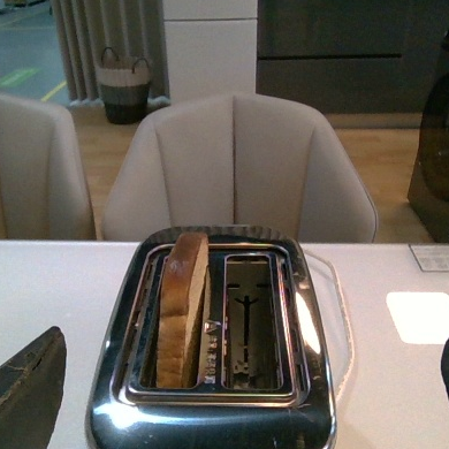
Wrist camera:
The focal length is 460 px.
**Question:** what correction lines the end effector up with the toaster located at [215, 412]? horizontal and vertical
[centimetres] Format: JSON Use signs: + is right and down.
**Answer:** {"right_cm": -0.8, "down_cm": 15.2}

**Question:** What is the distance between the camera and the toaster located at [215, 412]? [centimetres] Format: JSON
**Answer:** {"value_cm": 26.9}

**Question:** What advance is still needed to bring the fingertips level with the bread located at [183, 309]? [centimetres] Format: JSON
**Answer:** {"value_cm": 16.1}

